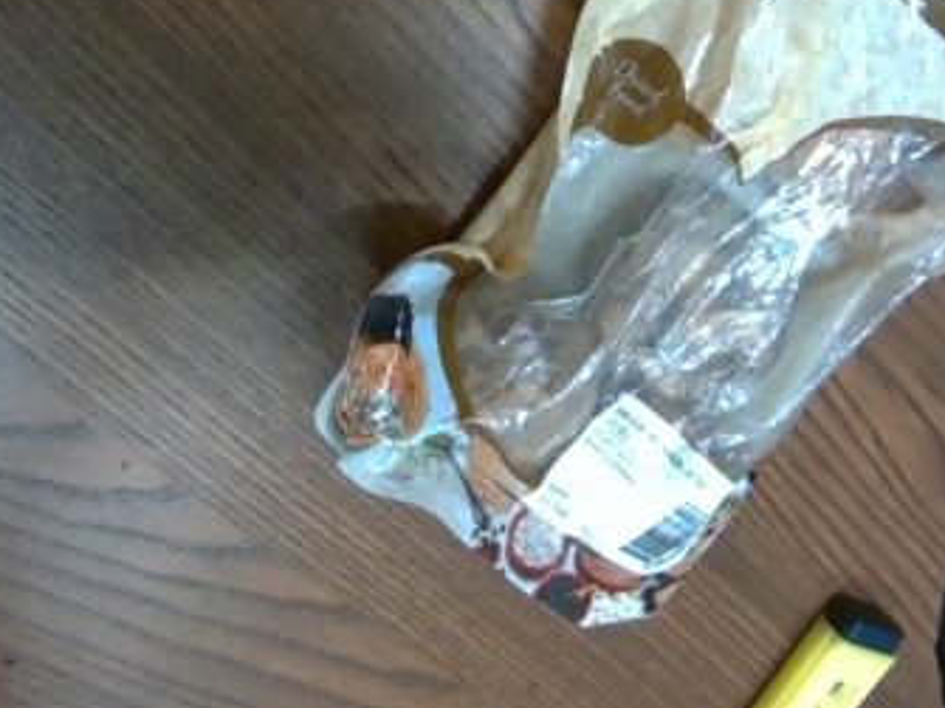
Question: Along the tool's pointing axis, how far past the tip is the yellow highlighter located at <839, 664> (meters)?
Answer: 0.128 m

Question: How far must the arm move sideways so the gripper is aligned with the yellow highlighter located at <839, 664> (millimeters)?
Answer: Right by 131 mm

